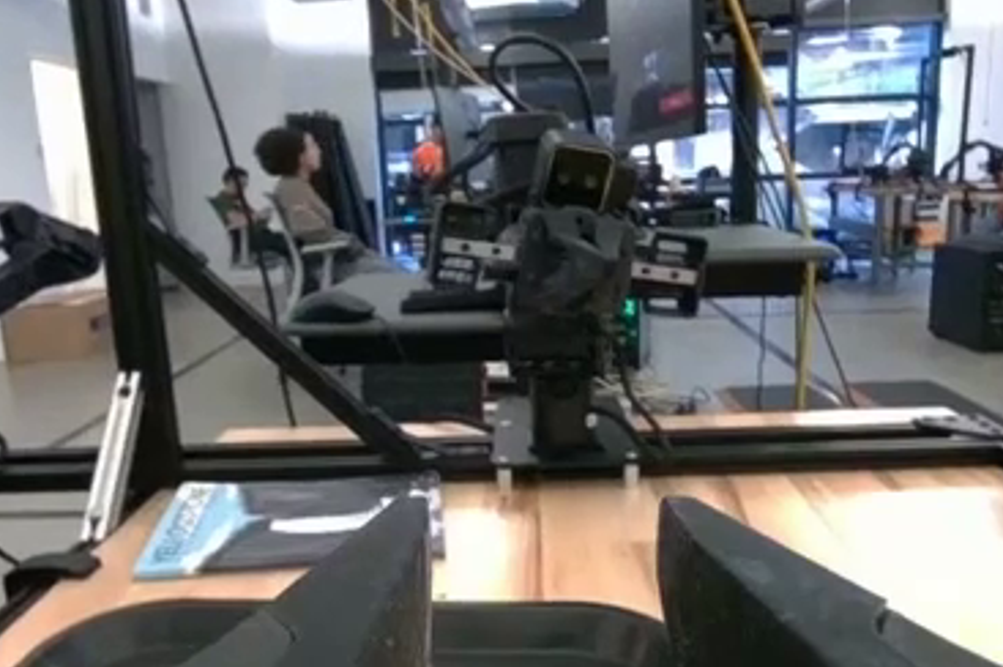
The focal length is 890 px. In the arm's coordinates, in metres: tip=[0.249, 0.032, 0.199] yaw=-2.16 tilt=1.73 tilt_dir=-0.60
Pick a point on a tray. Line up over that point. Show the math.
Tray: pixel (578, 649)
Where the gripper would land: below the image
Error right in the image: about 0.042 m
Error up in the image: about 0.351 m
Image right, in the arm's axes = (cos(yaw), sin(yaw)) = (cos(-2.16), sin(-2.16)) = (-0.556, -0.831)
Image up, in the arm's axes = (-sin(yaw), cos(yaw)) = (0.831, -0.556)
Move = error right * image right + error up * image up = 0.042 * (-0.556, -0.831) + 0.351 * (0.831, -0.556) = (0.268, -0.230) m
Goal = tip + move = (0.249, 0.032) + (0.268, -0.230) = (0.517, -0.198) m
Distance to move = sqrt(0.268^2 + (-0.230)^2) = 0.353 m
Lined up to begin with (within 0.02 m)? 0.353 >= 0.02, so no
